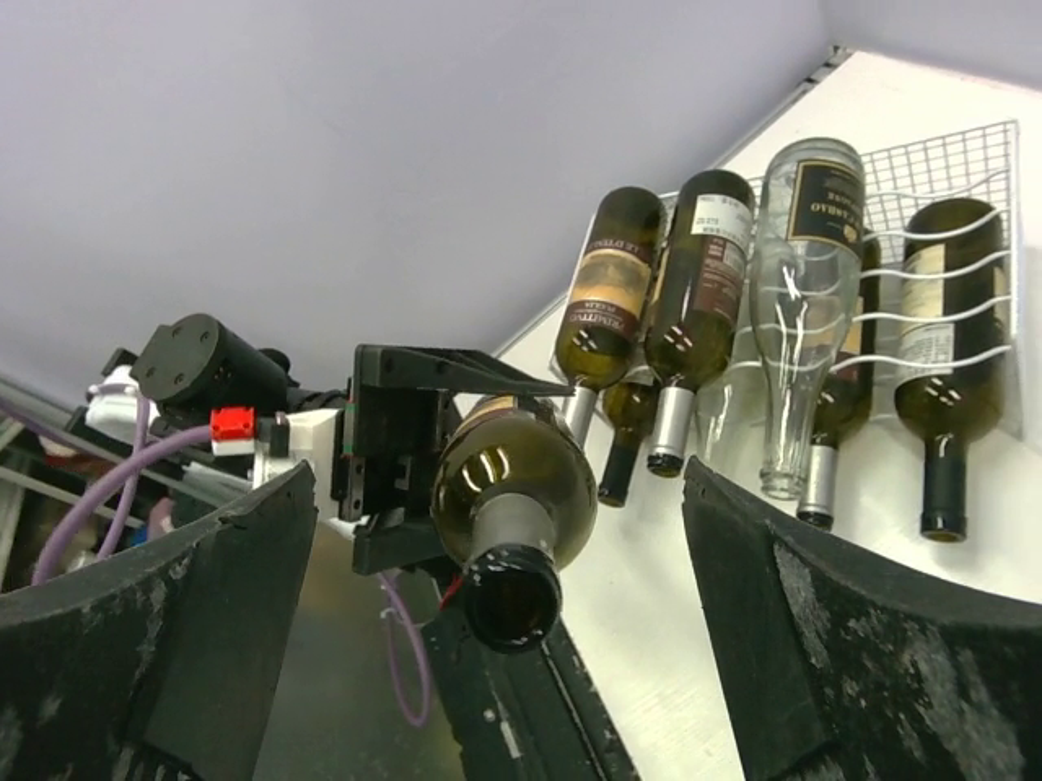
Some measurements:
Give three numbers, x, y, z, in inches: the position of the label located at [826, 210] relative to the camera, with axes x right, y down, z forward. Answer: (9.1, -5.6, 19.3)
